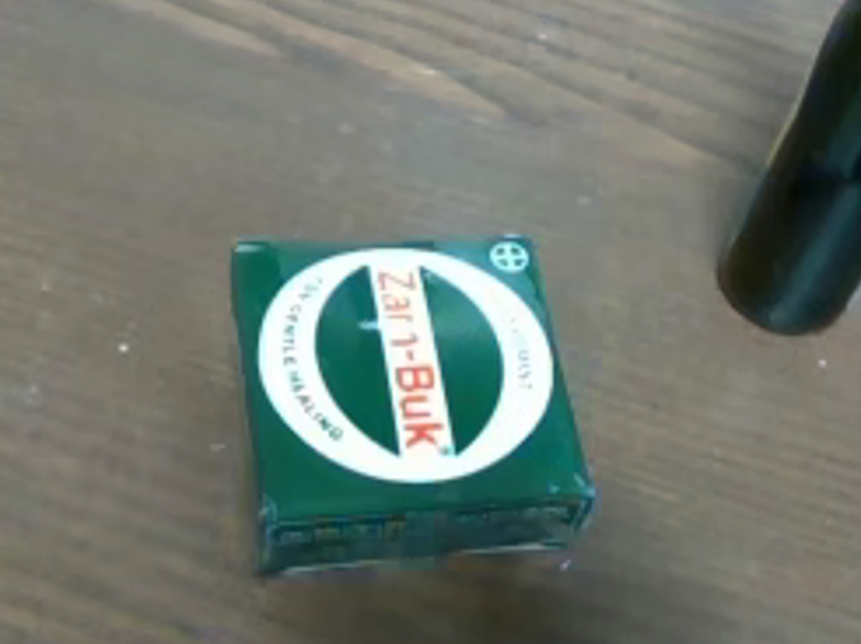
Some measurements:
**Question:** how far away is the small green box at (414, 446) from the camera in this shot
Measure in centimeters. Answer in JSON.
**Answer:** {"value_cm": 20.6}

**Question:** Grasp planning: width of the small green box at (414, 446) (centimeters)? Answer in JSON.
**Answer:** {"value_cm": 5.9}

